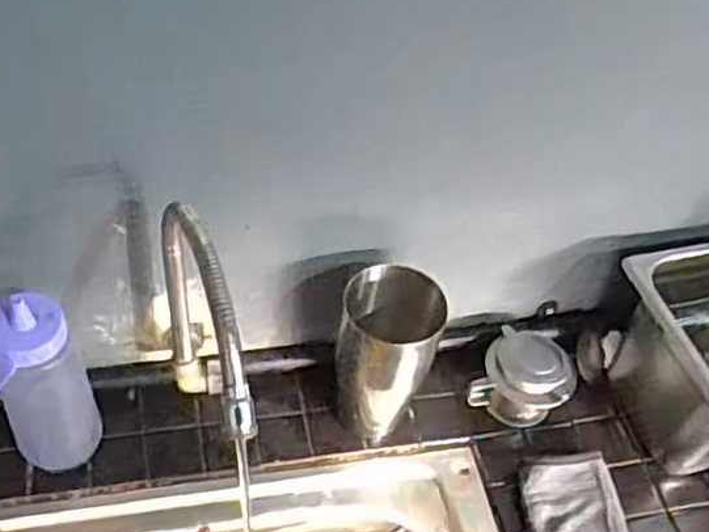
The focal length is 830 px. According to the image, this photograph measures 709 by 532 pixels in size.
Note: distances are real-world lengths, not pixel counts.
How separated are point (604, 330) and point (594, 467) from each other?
0.499 feet

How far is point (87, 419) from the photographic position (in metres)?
0.682

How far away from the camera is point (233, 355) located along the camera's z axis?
473 millimetres

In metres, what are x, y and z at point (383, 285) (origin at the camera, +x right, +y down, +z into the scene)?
(0.022, 0.016, 0.674)

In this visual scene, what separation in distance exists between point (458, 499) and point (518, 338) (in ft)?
0.534

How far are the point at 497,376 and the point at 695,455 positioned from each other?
18.1cm

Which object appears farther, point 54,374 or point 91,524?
point 91,524

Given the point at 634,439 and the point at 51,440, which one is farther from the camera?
the point at 634,439

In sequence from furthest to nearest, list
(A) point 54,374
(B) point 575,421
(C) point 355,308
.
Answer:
(B) point 575,421 > (C) point 355,308 > (A) point 54,374

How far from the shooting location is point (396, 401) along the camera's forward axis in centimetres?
72.6

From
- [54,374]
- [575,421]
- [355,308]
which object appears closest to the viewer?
[54,374]

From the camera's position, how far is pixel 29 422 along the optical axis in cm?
64.2

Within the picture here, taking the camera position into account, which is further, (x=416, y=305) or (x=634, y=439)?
(x=634, y=439)

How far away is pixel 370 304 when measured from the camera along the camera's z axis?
68.1 cm

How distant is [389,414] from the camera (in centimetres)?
74.9

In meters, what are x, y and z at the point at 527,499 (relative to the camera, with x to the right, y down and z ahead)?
(0.151, 0.206, 0.727)

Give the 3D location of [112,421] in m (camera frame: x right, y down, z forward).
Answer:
(-0.227, 0.145, 0.753)

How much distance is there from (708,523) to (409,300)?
36.6cm

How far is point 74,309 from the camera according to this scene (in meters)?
0.677

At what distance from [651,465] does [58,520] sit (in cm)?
53.9

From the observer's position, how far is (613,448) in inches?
31.67

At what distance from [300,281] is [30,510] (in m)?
0.303

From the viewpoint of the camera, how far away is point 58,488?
0.705 meters
